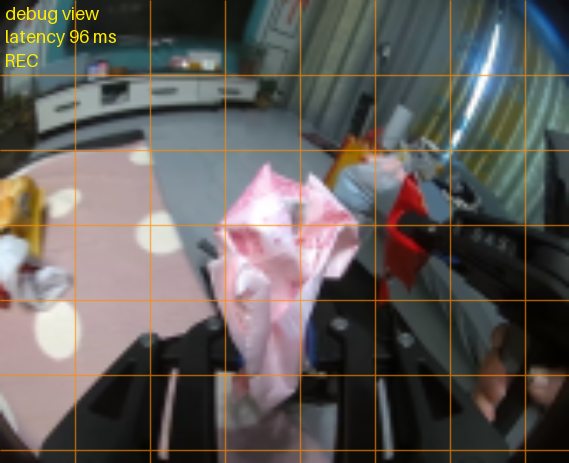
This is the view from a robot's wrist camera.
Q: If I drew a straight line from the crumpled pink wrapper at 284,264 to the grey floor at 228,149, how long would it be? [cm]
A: roughly 136.4 centimetres
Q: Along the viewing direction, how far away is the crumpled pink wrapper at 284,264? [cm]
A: 8.9 centimetres or so.
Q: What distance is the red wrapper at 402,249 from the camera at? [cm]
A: 13.4 centimetres.
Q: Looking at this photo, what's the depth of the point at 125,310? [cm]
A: Roughly 16.9 centimetres.
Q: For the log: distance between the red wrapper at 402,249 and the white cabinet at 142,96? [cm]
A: It comes to 191.1 centimetres.
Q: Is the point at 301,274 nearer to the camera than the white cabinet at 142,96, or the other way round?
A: The point at 301,274 is the nearer one.
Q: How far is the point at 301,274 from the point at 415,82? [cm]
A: I get 201.6 centimetres.
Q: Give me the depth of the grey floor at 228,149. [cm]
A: 131.2 centimetres.
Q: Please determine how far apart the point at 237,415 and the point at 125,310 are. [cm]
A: Around 14.5 centimetres, point to point.
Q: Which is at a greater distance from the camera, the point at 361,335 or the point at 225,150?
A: The point at 225,150, by depth.
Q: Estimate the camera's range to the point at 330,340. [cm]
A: Roughly 7.3 centimetres from the viewpoint.
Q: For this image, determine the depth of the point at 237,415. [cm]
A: Its depth is about 13.7 centimetres.
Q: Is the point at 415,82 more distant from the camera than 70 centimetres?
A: Yep.
